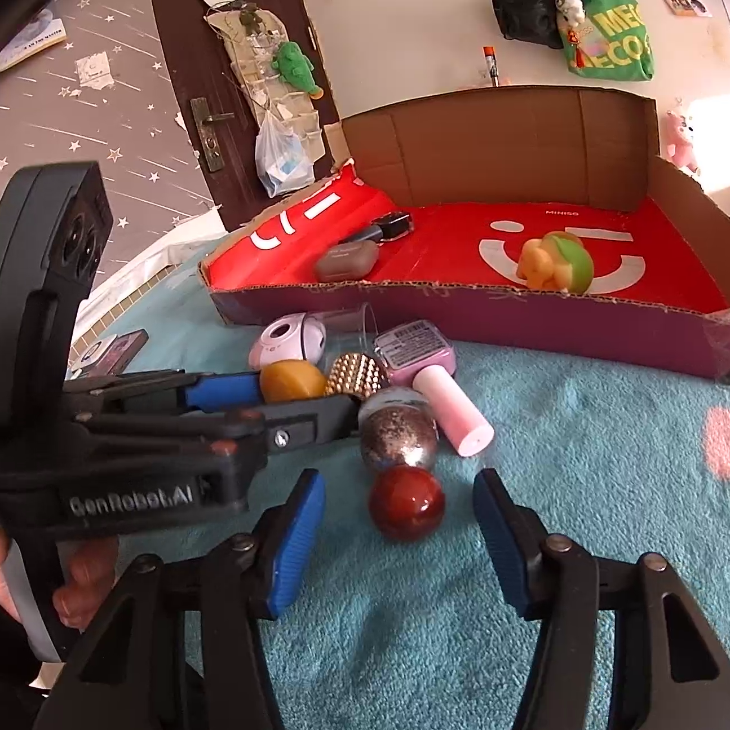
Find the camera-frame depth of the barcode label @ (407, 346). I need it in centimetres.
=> 16.5 cm.
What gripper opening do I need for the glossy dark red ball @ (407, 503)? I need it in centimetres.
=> 2.5 cm wide.
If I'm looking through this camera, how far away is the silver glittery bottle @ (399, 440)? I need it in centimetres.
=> 11.4 cm or so.
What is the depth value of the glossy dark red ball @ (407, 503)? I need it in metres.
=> It's roughly 0.103 m from the lens.
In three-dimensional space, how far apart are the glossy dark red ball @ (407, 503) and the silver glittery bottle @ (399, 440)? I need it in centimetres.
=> It comes to 2.1 cm.
